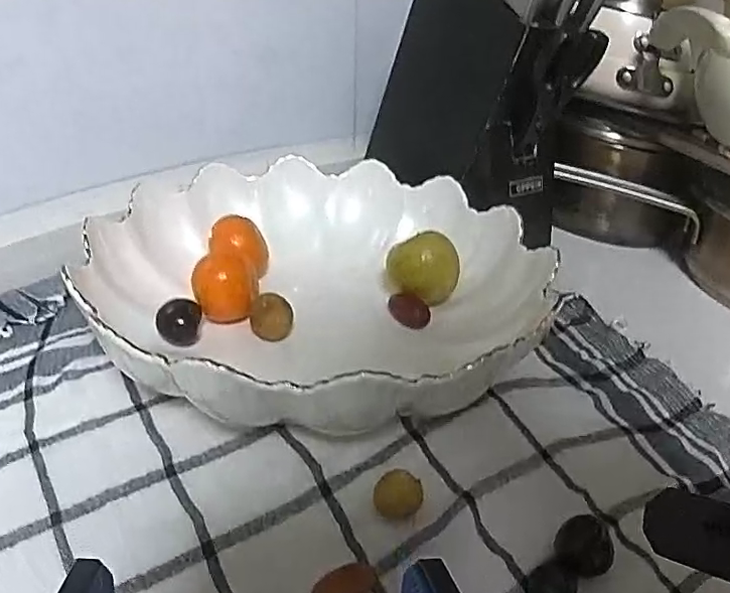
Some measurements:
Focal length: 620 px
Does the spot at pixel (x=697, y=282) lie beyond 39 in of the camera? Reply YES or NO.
NO
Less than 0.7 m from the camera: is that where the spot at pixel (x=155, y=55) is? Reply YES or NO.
YES
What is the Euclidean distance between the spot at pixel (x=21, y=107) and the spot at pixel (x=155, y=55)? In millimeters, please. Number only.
108
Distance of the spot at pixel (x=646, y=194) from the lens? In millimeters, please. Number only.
503
